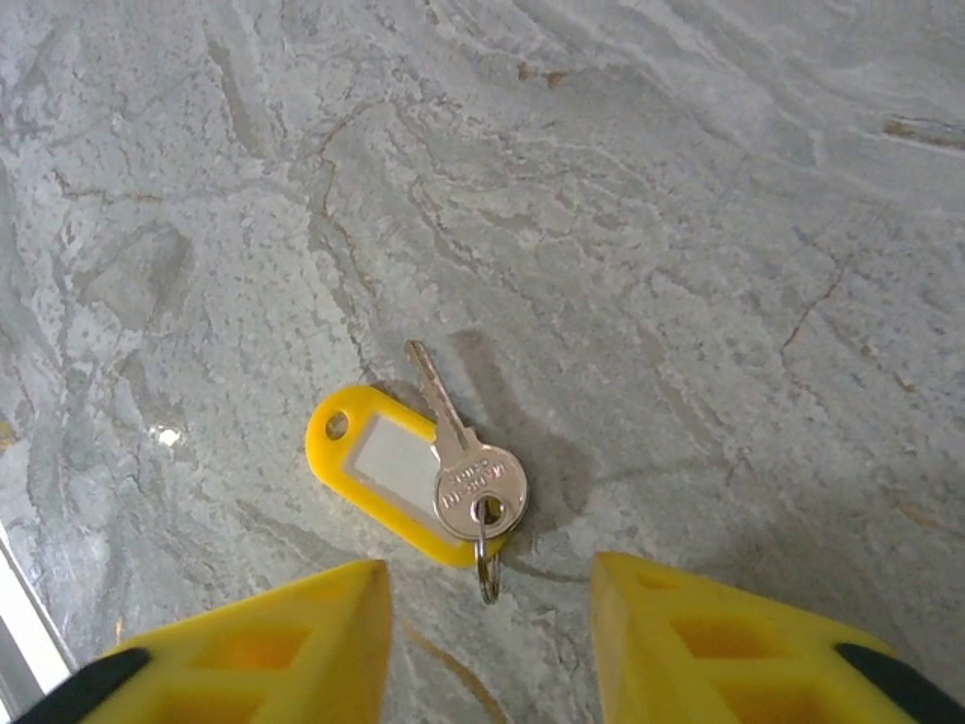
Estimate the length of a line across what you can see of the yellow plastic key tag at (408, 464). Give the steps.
True size ≈ 2.1 cm
Endpoints: (372, 517), (433, 429)
Apparent size = √((433 − 372)² + (517 − 429)²) = 107 px
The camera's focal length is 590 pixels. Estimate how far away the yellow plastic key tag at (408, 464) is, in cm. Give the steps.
Depth = focal length × true size / apparent size = 590 × 2.1 / 107 = 11.6 cm
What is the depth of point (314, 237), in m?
0.14
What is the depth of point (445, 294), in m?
0.12
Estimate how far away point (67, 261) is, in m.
0.16
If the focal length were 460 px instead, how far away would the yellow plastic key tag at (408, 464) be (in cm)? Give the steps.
Depth = focal length × true size / apparent size = 460 × 2.1 / 107 = 9.0 cm
